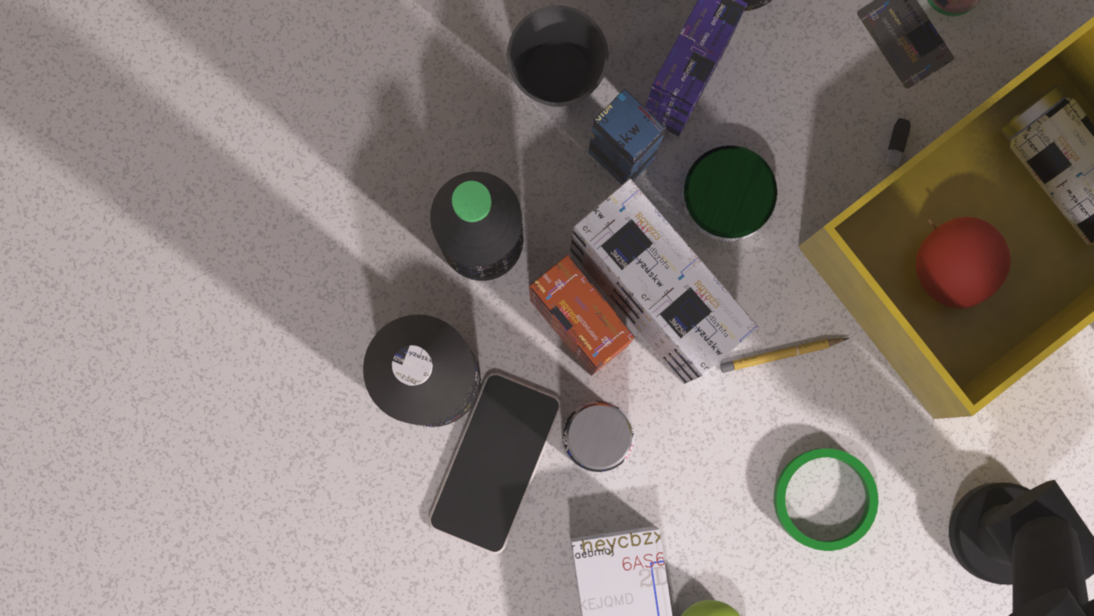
Of the bottle @ (x=421, y=371) and the card @ (x=906, y=38), is the latter farther from the camera? yes
Estimate the distance from the camera to the can @ (x=729, y=193). From the lens, the can @ (x=729, y=193) is about 1.86 m away.
Along the viewing direction, how far away is the spot at (x=1037, y=176)? The depth of the spot at (x=1037, y=176) is 1.85 m.
Depth to the spot at (x=656, y=346), please. Relative to the camera, the spot at (x=656, y=346) sits at a depth of 1.84 m.
What's the depth to the spot at (x=425, y=119)? As far as I can tell, the spot at (x=425, y=119) is 1.89 m from the camera.
What's the as-the-crow-flies distance from the bottle @ (x=421, y=371) to the can @ (x=729, y=193)? distance from the bottle @ (x=421, y=371) to the can @ (x=729, y=193) is roughly 0.42 m
